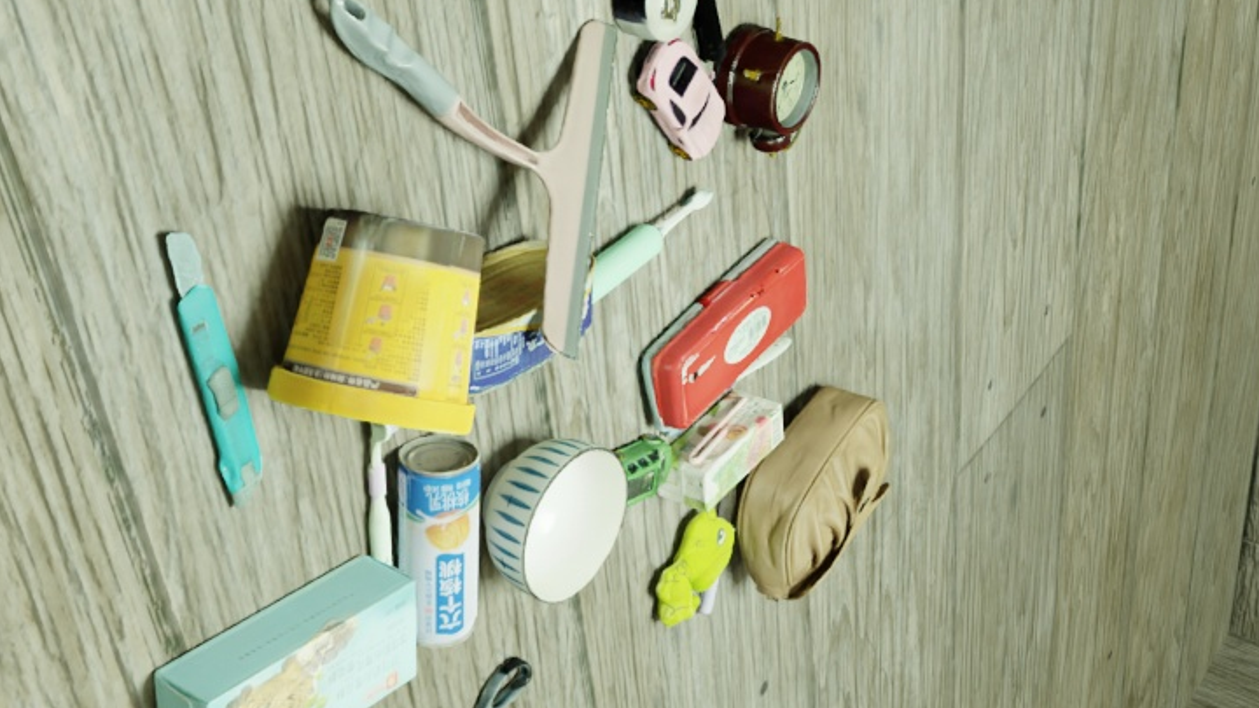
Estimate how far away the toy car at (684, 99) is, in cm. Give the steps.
Edges: (644, 48), (715, 147)
True span ≈ 9.0 cm
Apparent span = √((715 − 644)² + (147 − 48)²) = 122 px
Focal length ≈ 1600 px
Distance = focal length × true span / apparent span = 1600 × 9.0 / 122 = 118.0 cm
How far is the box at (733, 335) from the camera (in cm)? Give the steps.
Edges: (645, 407), (806, 265)
True span ≈ 17.8 cm
Apparent span = √((806 − 645)² + (407 − 265)²) = 215 px
Distance = focal length × true span / apparent span = 1600 × 17.8 / 215 = 132.5 cm
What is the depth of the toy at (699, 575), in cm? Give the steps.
Edges: (716, 511), (666, 626)
True span ≈ 10.9 cm
Apparent span = √((716 − 666)² + (626 − 511)²) = 125 px
Distance = focal length × true span / apparent span = 1600 × 10.9 / 125 = 139.5 cm
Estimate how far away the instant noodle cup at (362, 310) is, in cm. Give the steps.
Edges: (269, 375), (474, 418)
True span ≈ 12.1 cm
Apparent span = √((474 − 269)² + (418 − 375)²) = 209 px
Distance = focal length × true span / apparent span = 1600 × 12.1 / 209 = 92.6 cm
